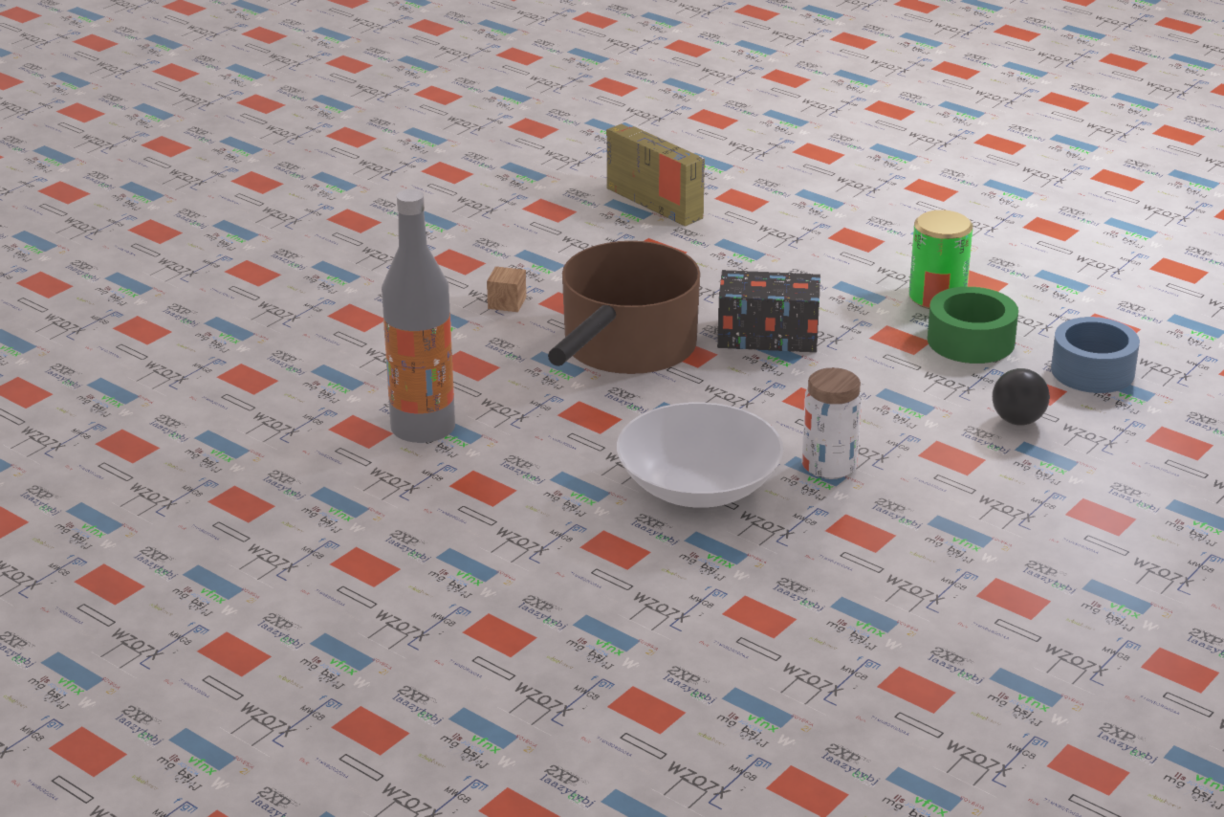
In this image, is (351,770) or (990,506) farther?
(990,506)

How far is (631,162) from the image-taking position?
3.095 m

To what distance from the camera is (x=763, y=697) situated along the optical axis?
7.253ft

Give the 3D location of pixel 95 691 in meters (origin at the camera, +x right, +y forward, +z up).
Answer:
(-0.512, 2.222, -0.280)

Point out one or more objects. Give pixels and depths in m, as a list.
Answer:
- box [655, 173]: 3.066 m

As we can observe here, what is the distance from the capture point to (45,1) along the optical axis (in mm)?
3758

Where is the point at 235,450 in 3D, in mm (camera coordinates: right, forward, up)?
(-435, 2591, -48)

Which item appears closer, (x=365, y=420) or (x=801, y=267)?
(x=365, y=420)

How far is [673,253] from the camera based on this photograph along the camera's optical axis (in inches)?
110.55

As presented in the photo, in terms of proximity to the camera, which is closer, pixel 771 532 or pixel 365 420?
pixel 771 532

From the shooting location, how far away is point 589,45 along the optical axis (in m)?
3.593

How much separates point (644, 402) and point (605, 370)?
85mm

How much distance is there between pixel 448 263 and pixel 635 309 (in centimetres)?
38.8

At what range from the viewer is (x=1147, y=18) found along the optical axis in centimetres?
368.2

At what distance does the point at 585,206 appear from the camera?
3114 millimetres

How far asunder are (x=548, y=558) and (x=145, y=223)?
3.177 ft

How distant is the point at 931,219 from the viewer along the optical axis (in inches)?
111.74

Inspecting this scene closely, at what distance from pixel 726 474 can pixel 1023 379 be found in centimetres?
36.9
